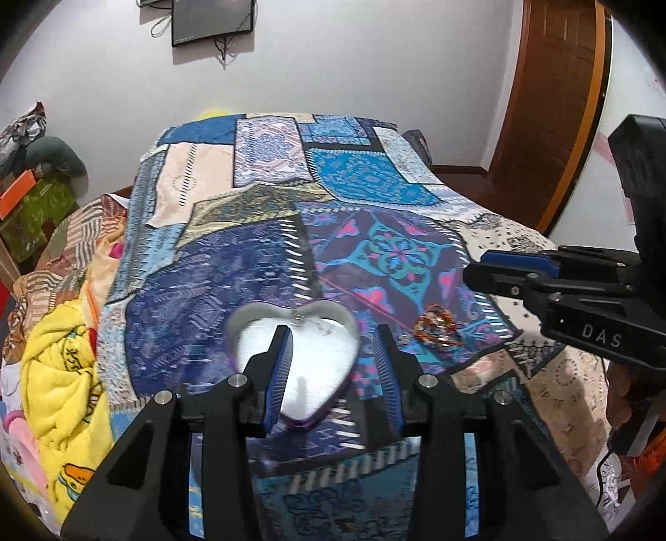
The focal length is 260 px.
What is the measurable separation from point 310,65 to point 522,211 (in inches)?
69.41

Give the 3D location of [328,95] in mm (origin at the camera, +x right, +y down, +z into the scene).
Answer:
(-33, -954, 1178)

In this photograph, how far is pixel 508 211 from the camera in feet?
5.36

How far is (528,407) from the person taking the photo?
16.5 centimetres

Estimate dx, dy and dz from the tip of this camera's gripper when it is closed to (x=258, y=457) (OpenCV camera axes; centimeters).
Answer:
(-5.1, 9.4, 0.3)

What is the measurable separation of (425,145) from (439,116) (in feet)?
1.09

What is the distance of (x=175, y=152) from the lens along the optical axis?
45.9cm

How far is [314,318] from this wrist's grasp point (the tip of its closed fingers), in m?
0.07

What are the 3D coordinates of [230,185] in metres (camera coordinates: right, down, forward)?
(-0.204, -0.163, 0.456)

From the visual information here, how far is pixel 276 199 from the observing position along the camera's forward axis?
1.141 ft

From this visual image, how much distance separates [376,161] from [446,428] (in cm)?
64.7

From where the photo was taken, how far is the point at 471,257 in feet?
0.98

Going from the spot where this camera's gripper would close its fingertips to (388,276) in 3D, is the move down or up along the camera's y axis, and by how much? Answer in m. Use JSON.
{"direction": "up", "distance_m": 0.026}

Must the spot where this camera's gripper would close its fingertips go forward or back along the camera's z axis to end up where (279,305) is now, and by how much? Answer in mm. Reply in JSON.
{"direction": "forward", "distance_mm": 98}

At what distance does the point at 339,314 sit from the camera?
19.7 cm

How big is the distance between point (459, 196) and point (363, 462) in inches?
22.76

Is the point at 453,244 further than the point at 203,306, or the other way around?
the point at 453,244

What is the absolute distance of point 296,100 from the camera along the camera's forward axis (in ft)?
3.78

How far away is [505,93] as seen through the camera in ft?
4.36

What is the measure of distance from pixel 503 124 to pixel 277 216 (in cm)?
216.2

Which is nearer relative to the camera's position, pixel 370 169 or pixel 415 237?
pixel 415 237

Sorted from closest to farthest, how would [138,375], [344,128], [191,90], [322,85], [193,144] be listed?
[138,375]
[193,144]
[344,128]
[191,90]
[322,85]

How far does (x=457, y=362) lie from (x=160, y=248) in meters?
0.37

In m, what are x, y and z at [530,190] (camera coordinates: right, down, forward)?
(1.461, -0.579, 1.425)

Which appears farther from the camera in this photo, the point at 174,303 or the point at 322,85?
the point at 322,85

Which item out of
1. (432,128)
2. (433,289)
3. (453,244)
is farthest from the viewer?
(432,128)

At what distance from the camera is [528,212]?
1.49 m
